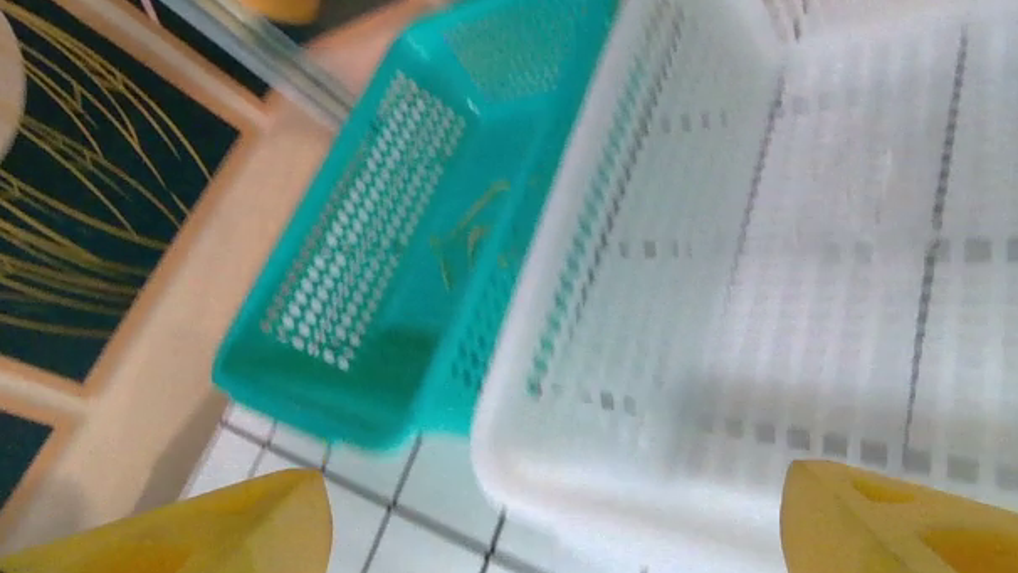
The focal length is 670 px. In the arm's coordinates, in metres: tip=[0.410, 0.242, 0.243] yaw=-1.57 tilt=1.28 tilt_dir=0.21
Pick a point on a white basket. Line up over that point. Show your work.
White basket: pixel (803, 247)
Where the gripper would land: below the picture
Offset right in the picture ≈ 0.016 m
Offset up in the picture ≈ 0.201 m
Picture right, in the arm's axes = (cos(yaw), sin(yaw)) = (cos(-1.57), sin(-1.57)) = (0.001, -1.000)
Picture up, in the arm's axes = (-sin(yaw), cos(yaw)) = (1.000, 0.001)
Move = offset right * picture right + offset up * picture up = 0.016 * (0.001, -1.000) + 0.201 * (1.000, 0.001) = (0.201, -0.016) m
New position = tip + move = (0.410, 0.242) + (0.201, -0.016) = (0.611, 0.226) m
Length of the move = sqrt(0.201^2 + (-0.016)^2) = 0.202 m
Lined up before the move (within 0.02 m)? 0.202 >= 0.02, so no
